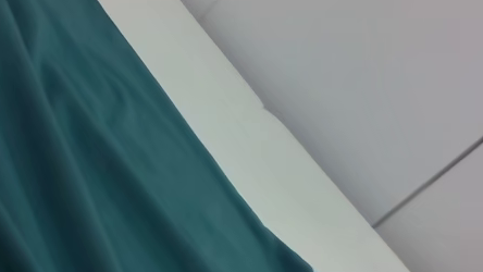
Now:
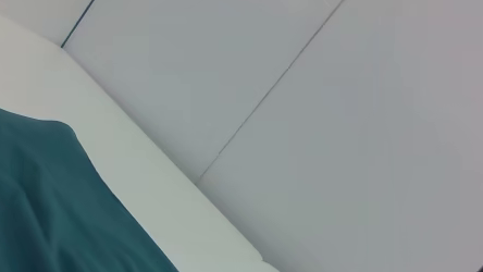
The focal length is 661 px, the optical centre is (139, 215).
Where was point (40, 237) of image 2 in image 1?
[20, 44]
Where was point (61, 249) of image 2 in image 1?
[44, 62]
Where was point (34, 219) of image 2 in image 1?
[14, 23]
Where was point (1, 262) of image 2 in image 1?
out of view
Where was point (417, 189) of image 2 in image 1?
[439, 39]
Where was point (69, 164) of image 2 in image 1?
out of view
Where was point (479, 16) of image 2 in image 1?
out of view
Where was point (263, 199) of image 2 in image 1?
[271, 43]
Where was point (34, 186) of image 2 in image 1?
out of view
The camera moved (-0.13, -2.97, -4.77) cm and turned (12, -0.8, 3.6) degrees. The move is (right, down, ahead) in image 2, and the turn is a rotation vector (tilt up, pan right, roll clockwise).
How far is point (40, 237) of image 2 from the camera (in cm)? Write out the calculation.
Same point in image 1: (20, 44)
Lens distortion: small
Corrected for the turn = (20, 44) rotated by (-12, 0.8, -3.6) degrees = (27, 193)
Disparity in y = 193 − 237 = -44 px
Pixels from centre = 193 − 215 = -22 px
Depth = (focal length × move down − pixels from centre × move ahead) / disparity = (661 × (-2.97) − (-22) × (-4.77)) / (-44) = (-1963.17 − 104.94) / (-44) = -2068.11 / (-44) = 47.0 cm
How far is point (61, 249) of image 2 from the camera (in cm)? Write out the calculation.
Same point in image 1: (44, 62)
Lens distortion: small
Corrected for the turn = (44, 62) rotated by (-12, 0.8, -3.6) degrees = (51, 209)
Disparity in y = 209 − 249 = -40 px
Pixels from centre = 209 − 215 = -6 px
Depth = (focal length × move down − pixels from centre × move ahead) / disparity = (661 × (-2.97) − (-6) × (-4.77)) / (-40) = (-1963.17 − 28.62) / (-40) = -1991.79 / (-40) = 49.8 cm
